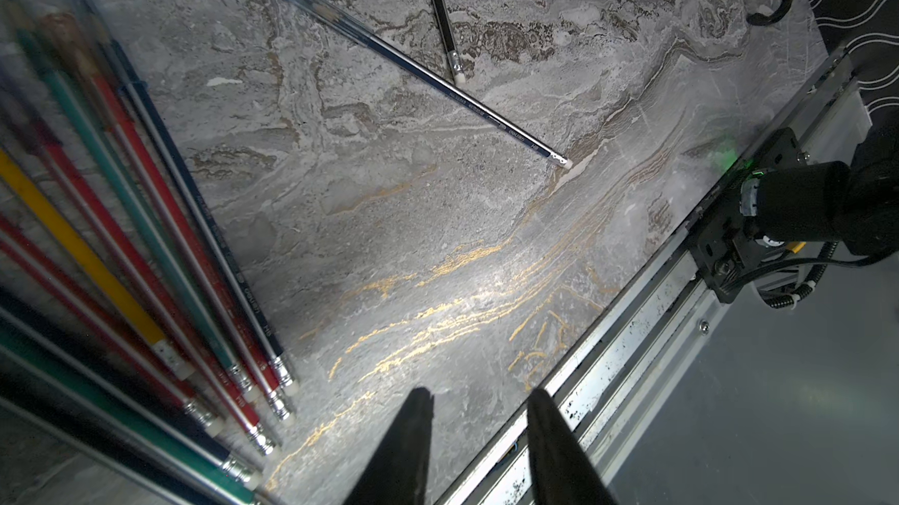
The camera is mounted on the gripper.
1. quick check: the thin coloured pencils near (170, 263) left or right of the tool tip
Left
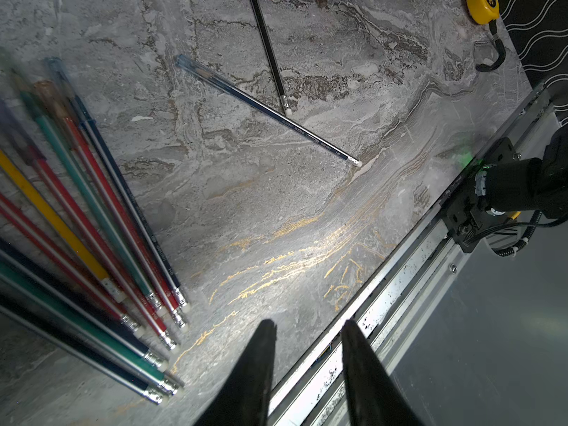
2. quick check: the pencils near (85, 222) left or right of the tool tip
Left
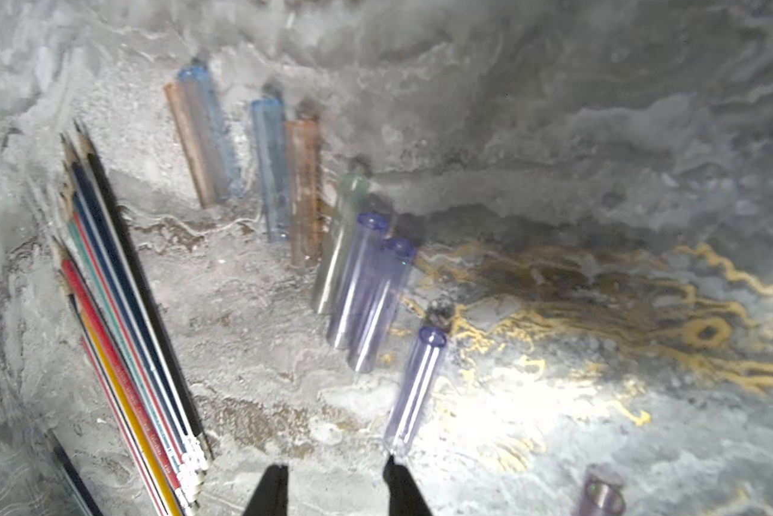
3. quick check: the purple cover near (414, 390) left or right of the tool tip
Right
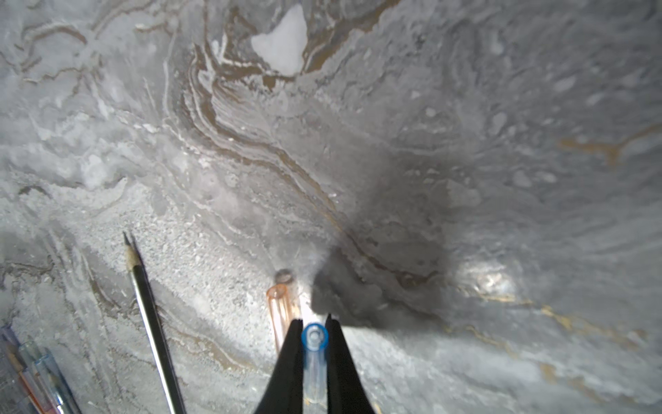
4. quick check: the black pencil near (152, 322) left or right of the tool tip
Left
